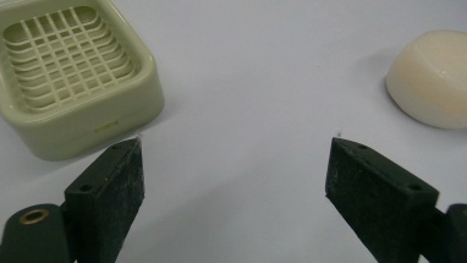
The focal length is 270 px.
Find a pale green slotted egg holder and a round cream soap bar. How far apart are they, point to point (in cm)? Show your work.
Pale green slotted egg holder: at (70, 62), depth ≈ 17.5 cm
Round cream soap bar: at (426, 77), depth ≈ 16.0 cm
Gap across the image ≈ 22.4 cm
Depth gap = 17.5 - 16.0 = 1.5 cm
Straight-line distance = √(gap across the image² + depth gap²) = √(22.4² + 1.5²) = 22.5 cm
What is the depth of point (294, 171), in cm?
15.5
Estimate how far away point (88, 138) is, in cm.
15.1
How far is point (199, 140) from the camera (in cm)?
16.5
